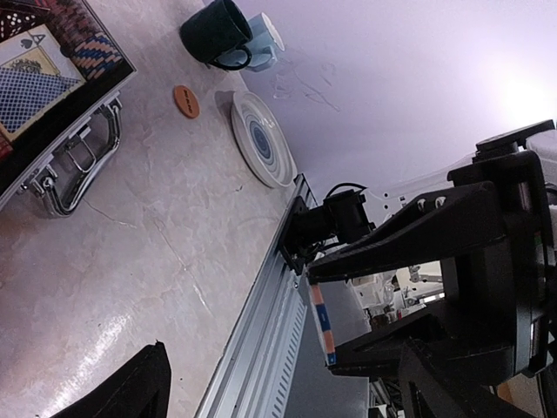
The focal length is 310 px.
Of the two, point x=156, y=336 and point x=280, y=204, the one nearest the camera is point x=156, y=336.
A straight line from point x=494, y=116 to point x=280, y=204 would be 556 millimetres long.
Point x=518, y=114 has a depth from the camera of 570 millimetres.
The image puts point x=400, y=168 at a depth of 696 millimetres.
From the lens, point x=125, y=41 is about 283 millimetres away.
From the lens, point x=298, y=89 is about 665 millimetres away.
